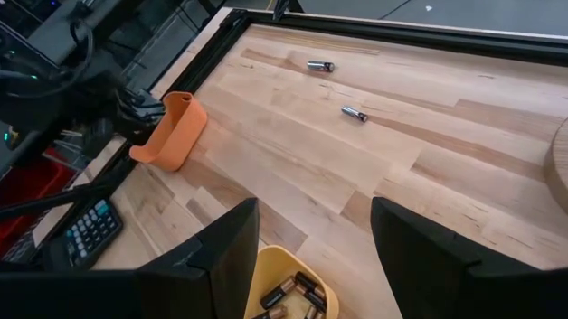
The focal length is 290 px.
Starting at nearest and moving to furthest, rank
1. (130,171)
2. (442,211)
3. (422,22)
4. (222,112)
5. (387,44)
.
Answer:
(442,211), (387,44), (222,112), (130,171), (422,22)

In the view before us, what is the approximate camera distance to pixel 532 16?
1.242 m

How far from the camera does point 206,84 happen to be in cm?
67.5

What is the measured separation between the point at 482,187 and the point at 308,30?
43.3 centimetres

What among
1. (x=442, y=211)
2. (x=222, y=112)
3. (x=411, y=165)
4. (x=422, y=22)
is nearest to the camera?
(x=442, y=211)

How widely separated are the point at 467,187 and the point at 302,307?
0.226m

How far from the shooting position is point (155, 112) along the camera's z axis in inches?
26.45

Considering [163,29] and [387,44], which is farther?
[163,29]

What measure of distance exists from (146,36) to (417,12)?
309.2cm

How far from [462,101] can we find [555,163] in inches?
5.13

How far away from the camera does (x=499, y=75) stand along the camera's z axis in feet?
1.154

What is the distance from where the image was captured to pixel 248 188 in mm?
464

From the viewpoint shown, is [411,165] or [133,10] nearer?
[411,165]

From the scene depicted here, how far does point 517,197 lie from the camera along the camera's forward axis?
0.285m

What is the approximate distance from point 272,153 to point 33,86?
0.310m

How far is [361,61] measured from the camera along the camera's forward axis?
47.4 centimetres

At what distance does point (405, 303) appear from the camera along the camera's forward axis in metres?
0.080

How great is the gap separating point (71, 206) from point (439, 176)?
2.392 ft

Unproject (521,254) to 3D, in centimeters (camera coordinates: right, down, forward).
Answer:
(22.0, 8.8, 26.3)

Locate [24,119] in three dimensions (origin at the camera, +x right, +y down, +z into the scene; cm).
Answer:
(-30.0, -4.6, 34.5)

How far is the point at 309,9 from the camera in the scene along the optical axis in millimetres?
2177

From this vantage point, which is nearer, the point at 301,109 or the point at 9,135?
the point at 301,109

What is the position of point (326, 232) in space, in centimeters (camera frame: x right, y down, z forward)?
(5.3, 9.2, 36.7)
